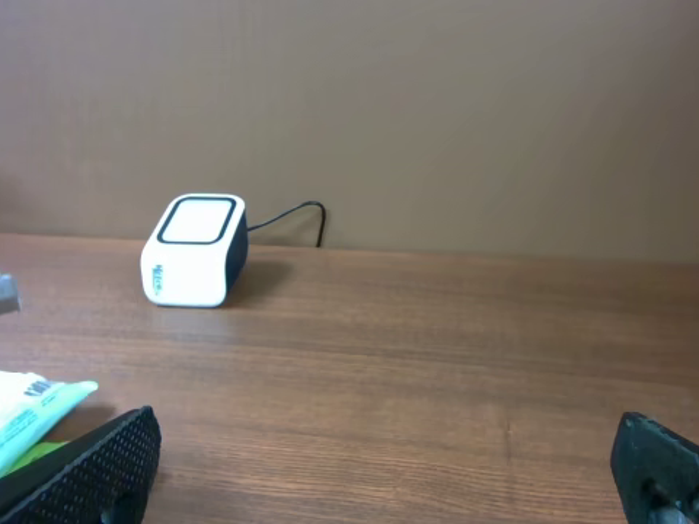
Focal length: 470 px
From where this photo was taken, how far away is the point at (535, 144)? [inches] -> The point at (535, 144) sits about 21.6 inches away.
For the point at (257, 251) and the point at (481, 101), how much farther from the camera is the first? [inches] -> Around 3.9 inches deeper.
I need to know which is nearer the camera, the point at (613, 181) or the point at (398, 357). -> The point at (398, 357) is in front.
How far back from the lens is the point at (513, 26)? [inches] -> 19.6 inches, roughly.
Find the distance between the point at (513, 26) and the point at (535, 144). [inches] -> Close to 5.3 inches.
